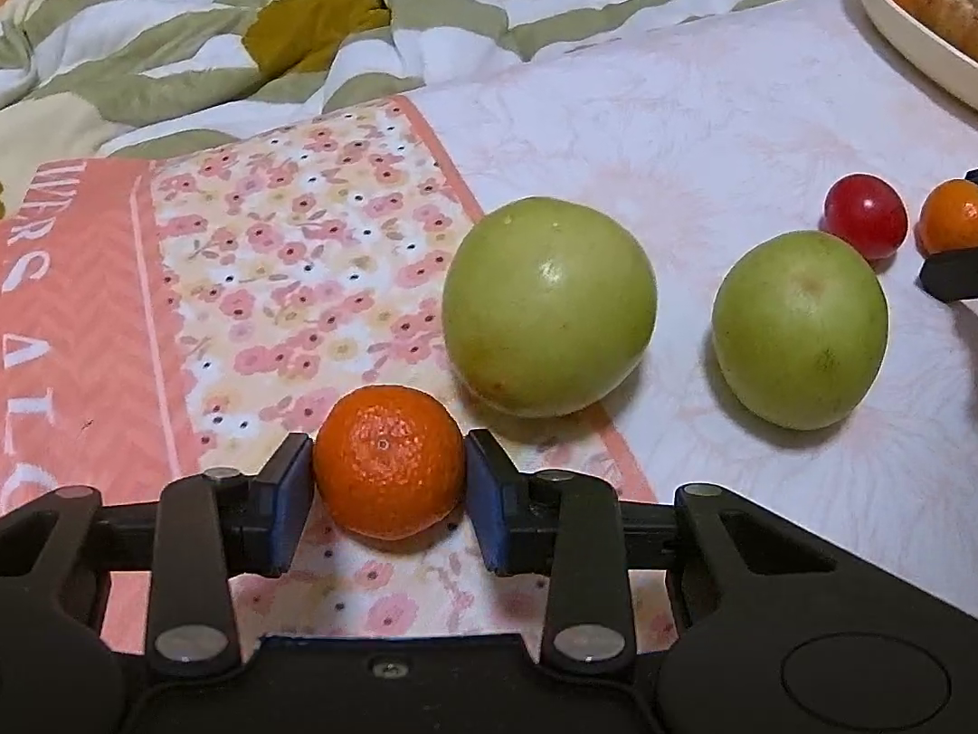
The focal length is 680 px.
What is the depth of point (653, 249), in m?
0.21
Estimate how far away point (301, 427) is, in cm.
18.1
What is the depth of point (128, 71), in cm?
62.4
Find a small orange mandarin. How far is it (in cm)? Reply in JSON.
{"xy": [389, 462], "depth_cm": 13.9}
